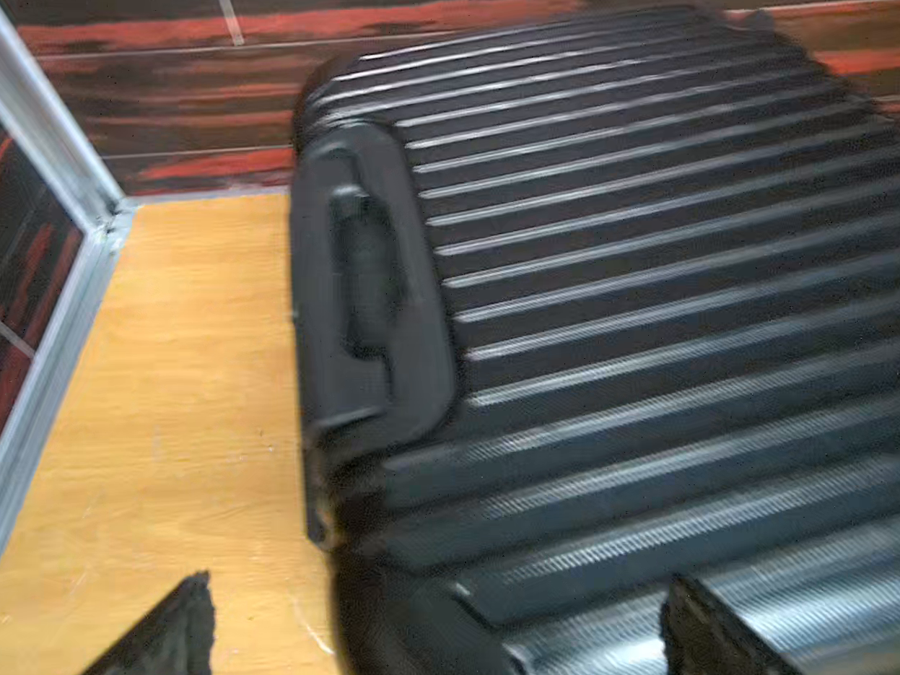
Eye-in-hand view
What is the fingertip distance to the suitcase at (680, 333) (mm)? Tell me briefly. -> Measured from the fingertips, the suitcase at (680, 333) is 166 millimeters away.
